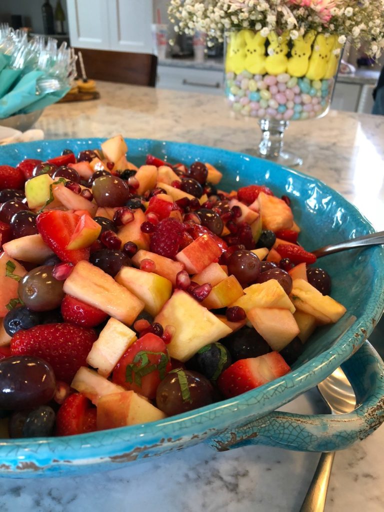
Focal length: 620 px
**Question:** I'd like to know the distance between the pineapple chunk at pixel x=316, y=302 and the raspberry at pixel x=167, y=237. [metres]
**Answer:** Estimated: 0.092 m.

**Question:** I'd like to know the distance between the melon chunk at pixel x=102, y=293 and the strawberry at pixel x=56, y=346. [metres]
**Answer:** Estimated: 0.037 m.

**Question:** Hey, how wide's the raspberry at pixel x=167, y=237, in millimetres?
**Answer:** I'd estimate 16 mm.

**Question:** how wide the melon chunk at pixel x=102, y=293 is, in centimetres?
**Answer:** The melon chunk at pixel x=102, y=293: about 1.8 cm.

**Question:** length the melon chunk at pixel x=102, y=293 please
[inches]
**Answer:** Best guess, 1.6 in.

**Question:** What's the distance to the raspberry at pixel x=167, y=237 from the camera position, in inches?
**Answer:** Its depth is about 14.3 in.

